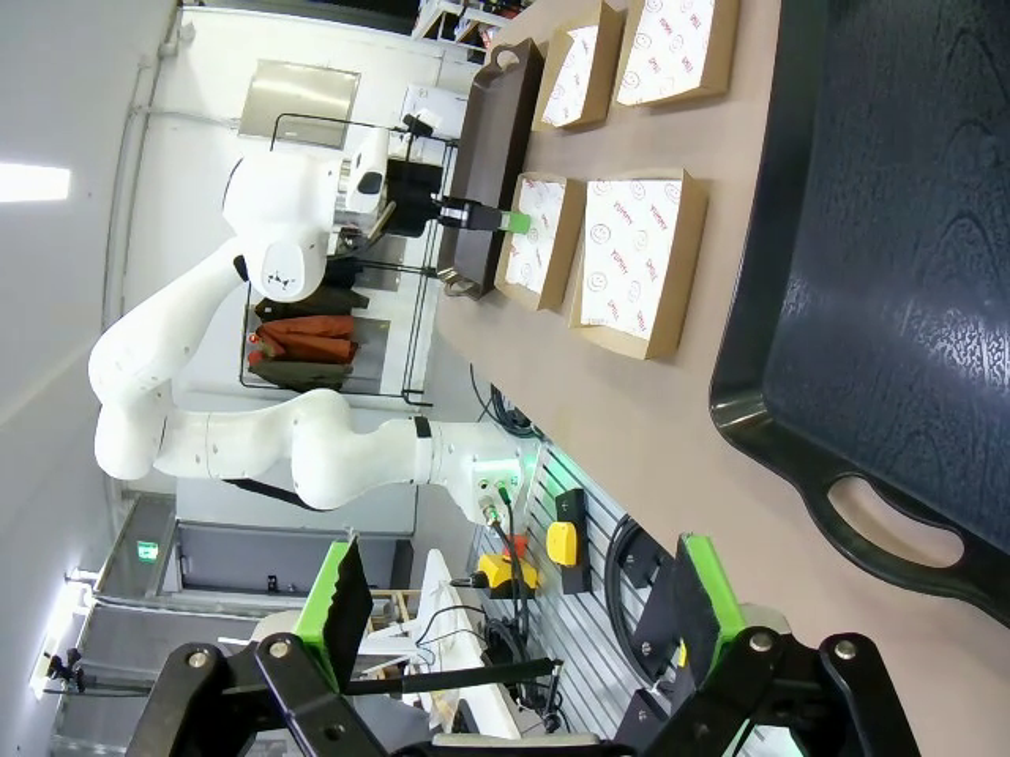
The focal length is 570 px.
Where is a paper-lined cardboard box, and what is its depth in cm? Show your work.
Location: (534, 264)
Endpoints: (525, 305), (556, 176)
Apparent size = √((556 − 525)² + (305 − 176)²) = 133 px
True size ≈ 15.0 cm
Distance from the camera = focal length × true size / apparent size = 570 × 15.0 / 133 = 64.3 cm
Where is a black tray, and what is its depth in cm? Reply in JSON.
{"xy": [864, 363], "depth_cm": 26.0}
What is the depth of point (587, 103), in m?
0.533
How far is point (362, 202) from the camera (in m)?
0.566
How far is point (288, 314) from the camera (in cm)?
385.6
